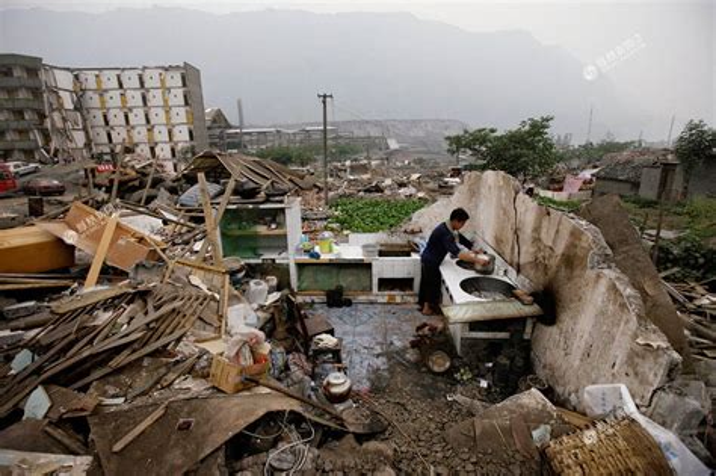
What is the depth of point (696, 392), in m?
2.439
